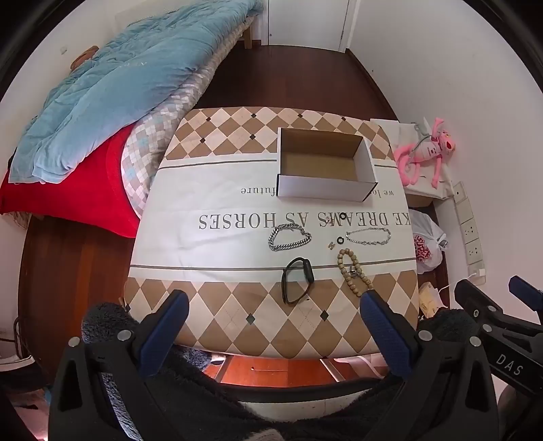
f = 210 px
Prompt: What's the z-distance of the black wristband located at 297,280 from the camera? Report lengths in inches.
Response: 13.4 inches

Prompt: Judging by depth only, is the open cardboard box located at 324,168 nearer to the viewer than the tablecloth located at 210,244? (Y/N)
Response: N

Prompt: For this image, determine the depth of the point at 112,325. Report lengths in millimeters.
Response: 242 millimeters

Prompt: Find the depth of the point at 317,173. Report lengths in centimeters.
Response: 41.5 centimeters

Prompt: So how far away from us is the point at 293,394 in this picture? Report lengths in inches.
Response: 11.7 inches

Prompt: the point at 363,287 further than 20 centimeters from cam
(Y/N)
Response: Y

